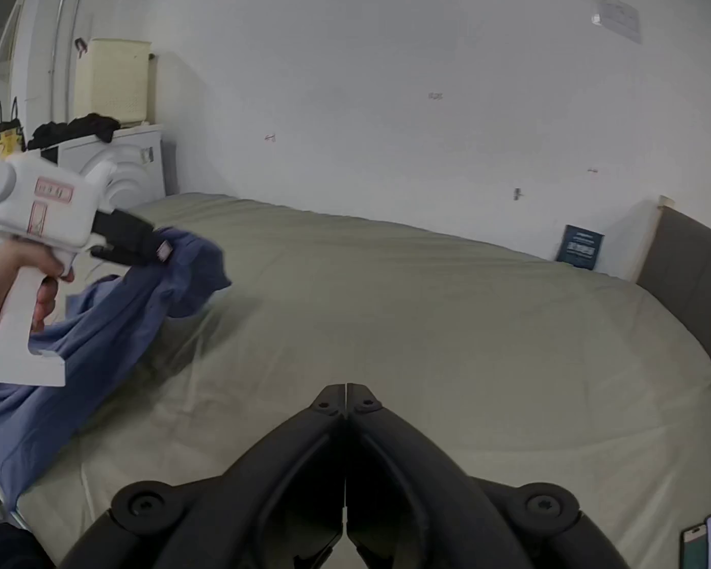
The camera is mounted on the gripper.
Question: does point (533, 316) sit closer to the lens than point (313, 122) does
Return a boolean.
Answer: true

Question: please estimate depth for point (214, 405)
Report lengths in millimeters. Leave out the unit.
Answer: 316

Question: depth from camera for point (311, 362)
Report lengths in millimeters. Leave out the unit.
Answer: 403

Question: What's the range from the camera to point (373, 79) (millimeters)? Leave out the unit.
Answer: 846

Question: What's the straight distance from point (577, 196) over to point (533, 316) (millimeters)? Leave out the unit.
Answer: 621

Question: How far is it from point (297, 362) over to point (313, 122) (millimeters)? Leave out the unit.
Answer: 933

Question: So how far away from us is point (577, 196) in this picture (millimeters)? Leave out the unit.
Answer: 804

